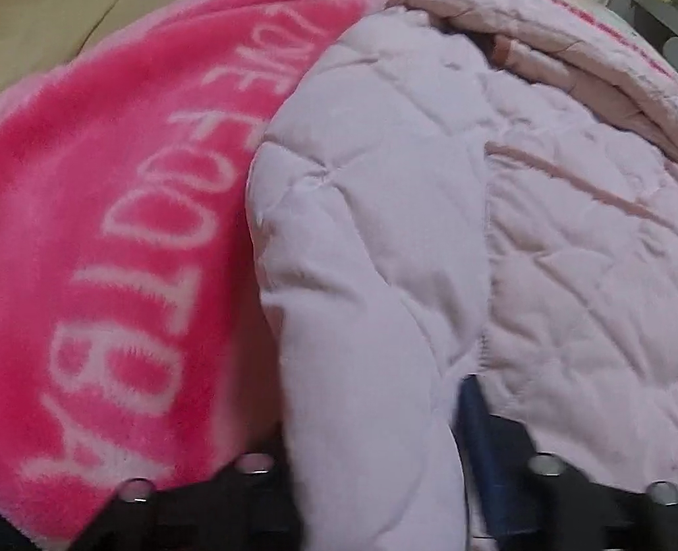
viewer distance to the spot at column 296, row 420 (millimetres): 81
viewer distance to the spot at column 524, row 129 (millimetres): 199
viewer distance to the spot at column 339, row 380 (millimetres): 82
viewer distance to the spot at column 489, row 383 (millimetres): 115
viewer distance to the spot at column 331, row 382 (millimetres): 82
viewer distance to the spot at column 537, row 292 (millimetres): 129
